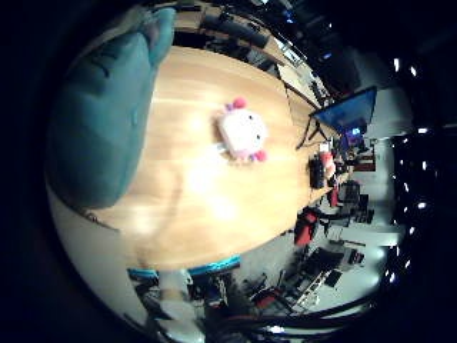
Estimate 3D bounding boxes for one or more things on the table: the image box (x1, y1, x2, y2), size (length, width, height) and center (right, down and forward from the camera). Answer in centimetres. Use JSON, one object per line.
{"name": "white pink plush toy", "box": [217, 97, 268, 161], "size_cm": [17.7, 9.9, 9.1], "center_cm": [2.7, -10.0, 26.1]}

